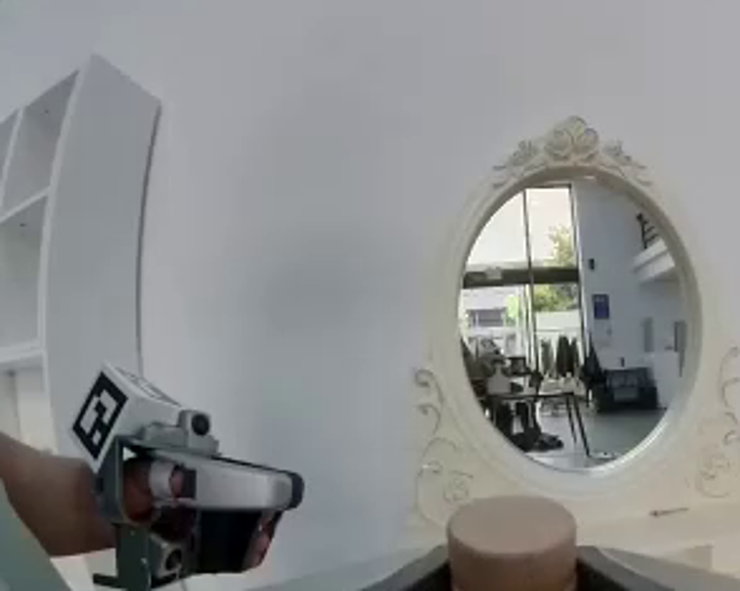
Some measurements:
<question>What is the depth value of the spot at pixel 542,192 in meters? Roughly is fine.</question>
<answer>0.70</answer>
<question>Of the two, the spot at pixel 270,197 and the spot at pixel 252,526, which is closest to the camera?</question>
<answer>spot at pixel 252,526</answer>
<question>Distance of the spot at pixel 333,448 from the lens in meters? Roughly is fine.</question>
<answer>0.73</answer>
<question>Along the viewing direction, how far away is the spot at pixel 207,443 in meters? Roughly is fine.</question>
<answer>0.32</answer>
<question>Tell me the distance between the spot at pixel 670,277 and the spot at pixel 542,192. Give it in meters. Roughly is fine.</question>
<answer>0.31</answer>
